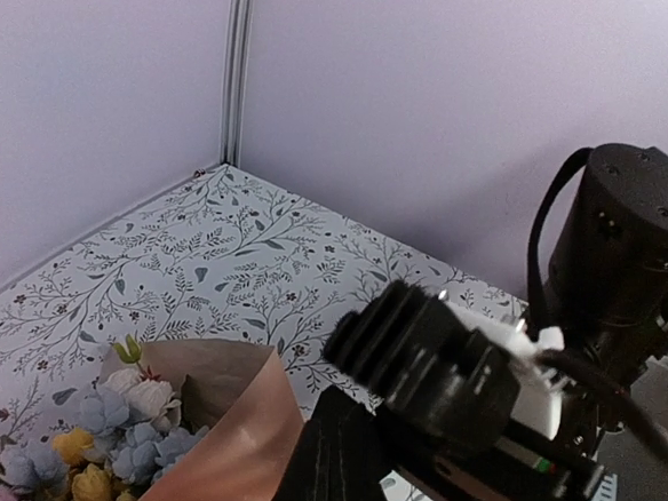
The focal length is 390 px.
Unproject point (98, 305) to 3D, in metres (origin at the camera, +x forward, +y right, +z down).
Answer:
(0.448, -0.310, 0.076)

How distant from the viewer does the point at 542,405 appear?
127mm

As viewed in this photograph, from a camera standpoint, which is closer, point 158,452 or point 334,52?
point 158,452

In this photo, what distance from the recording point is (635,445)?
15.68 inches

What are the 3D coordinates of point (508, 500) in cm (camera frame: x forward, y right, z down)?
(10.2, 5.7, 8.2)

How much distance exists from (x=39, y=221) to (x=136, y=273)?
0.178m

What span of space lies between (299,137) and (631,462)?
794mm

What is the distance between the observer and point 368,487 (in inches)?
2.49

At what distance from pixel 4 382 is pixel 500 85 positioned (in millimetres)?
783

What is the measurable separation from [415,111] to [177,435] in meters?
0.569

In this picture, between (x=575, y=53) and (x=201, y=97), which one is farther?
(x=201, y=97)

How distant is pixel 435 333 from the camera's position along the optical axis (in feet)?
0.283

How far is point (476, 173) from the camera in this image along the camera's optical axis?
2.009 feet

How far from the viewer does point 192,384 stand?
1.062 ft

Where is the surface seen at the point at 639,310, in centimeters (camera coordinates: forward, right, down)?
(12.5, 12.5, 2.6)

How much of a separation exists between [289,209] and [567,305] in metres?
0.586

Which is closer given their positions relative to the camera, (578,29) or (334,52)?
(578,29)

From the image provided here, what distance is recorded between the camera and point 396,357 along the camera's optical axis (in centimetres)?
8.5

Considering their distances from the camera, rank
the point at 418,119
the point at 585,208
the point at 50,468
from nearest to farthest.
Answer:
1. the point at 585,208
2. the point at 50,468
3. the point at 418,119

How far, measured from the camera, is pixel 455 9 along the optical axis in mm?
492

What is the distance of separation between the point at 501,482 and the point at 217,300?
1.474 feet

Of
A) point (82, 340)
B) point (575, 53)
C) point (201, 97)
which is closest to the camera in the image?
point (82, 340)

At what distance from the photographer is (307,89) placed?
67.8cm
